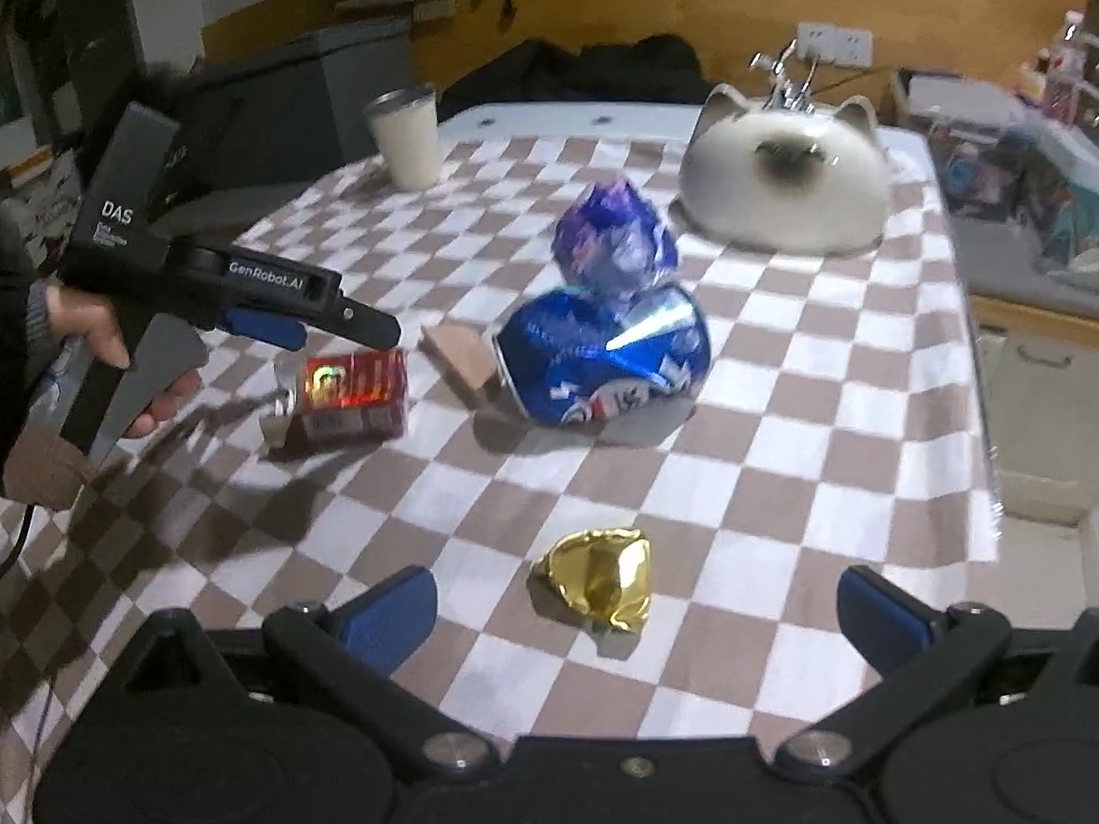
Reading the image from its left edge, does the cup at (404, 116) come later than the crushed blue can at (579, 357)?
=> no
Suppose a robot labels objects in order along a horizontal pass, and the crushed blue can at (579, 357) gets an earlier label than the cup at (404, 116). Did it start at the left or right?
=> right
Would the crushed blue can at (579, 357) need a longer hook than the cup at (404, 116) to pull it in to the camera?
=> no
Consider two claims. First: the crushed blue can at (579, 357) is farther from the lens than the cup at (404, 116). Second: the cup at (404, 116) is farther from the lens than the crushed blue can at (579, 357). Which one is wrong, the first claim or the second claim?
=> the first claim
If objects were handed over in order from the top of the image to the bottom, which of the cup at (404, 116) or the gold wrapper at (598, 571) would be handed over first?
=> the cup
